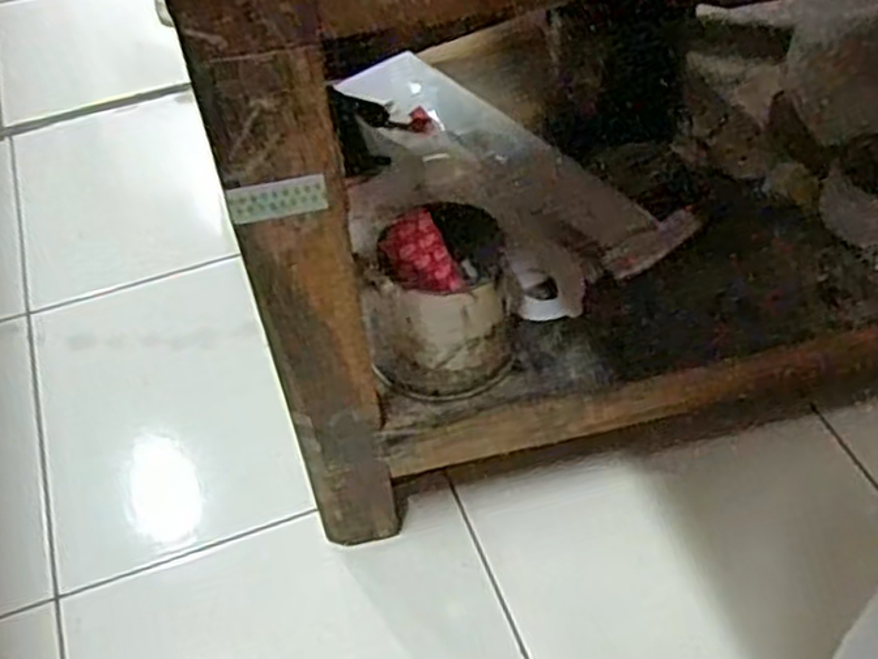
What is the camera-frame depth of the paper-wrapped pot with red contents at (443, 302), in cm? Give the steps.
Edge pixels: (435, 203), (435, 401)
Real span across the view ≈ 12.6 cm
Span in pixels = 401 - 203 = 198 px
Focal length ≈ 910 px
Distance from the camera = focal length × real span / span in pixels = 910 × 12.6 / 198 = 57.9 cm
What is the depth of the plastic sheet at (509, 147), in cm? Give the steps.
Edge pixels: (343, 79), (604, 252)
Real span across the view ≈ 26.0 cm
Span in pixels = √((604 - 343)² + (252 - 79)²) = 313 px
Distance from the camera = focal length × real span / span in pixels = 910 × 26.0 / 313 = 75.6 cm
